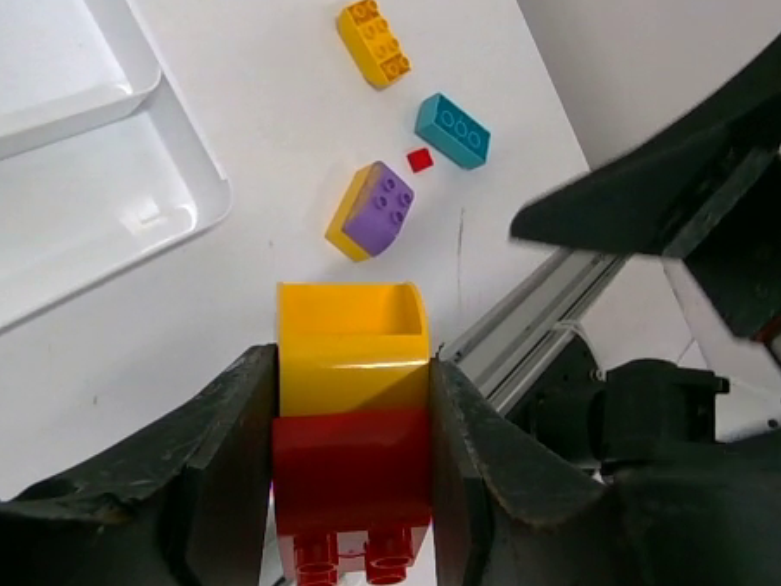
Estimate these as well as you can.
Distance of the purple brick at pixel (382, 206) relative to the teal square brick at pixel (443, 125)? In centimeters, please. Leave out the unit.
12.2

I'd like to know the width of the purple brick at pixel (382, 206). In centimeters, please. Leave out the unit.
3.5

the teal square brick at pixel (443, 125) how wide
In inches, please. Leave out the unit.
1.5

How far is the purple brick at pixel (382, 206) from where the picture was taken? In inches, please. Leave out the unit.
17.9

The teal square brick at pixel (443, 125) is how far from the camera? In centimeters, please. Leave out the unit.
53.7

